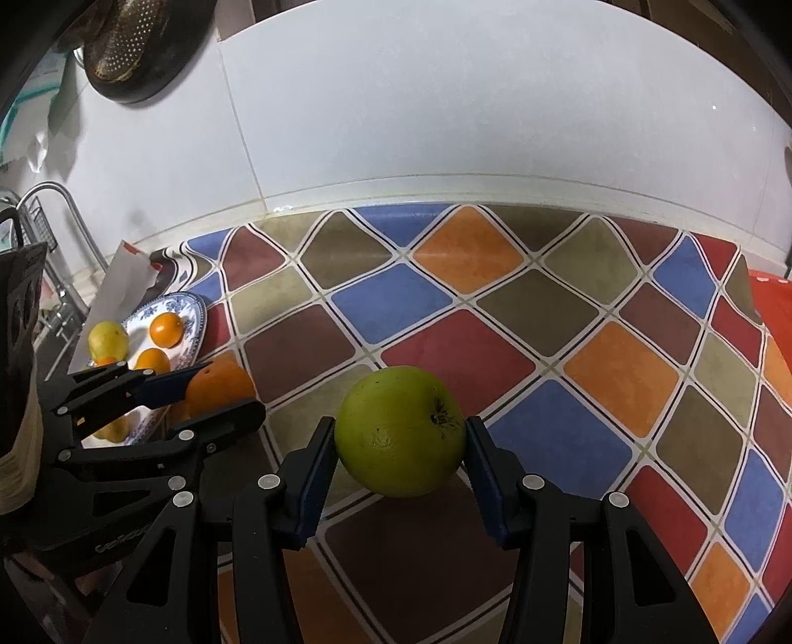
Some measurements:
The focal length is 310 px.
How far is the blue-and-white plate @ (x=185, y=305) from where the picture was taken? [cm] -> 24.5 centimeters
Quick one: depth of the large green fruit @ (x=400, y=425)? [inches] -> 3.5 inches
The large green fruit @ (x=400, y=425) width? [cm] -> 4.4 centimeters
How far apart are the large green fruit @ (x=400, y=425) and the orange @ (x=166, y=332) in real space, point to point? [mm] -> 234 millimeters
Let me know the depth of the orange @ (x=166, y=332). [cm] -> 20.6 centimeters
